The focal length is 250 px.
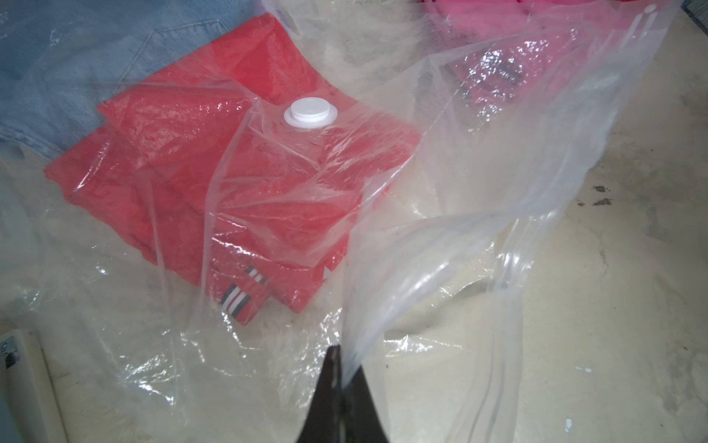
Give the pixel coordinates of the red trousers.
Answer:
[230, 172]

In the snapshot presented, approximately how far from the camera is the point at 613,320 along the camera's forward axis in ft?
0.825

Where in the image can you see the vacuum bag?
(478,154)

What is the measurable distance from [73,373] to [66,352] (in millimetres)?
19

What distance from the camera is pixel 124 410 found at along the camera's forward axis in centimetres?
20.5

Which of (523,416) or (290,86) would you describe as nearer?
(523,416)

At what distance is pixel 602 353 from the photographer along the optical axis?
0.241 m

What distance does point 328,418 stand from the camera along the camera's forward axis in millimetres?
66

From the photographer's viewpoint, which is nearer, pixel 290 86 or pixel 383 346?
pixel 383 346

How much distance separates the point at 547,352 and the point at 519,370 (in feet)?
0.116

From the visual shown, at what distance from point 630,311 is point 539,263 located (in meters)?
0.097

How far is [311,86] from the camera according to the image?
30.1 centimetres

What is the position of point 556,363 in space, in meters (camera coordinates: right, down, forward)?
(0.201, 0.132, 0.236)

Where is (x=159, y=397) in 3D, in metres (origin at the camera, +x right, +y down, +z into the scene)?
(-0.159, 0.143, 0.208)

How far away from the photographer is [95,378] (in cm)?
21.2

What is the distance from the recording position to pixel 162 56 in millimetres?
247

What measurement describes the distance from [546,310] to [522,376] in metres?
0.067

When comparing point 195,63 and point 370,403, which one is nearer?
point 370,403

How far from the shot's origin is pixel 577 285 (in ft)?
0.855
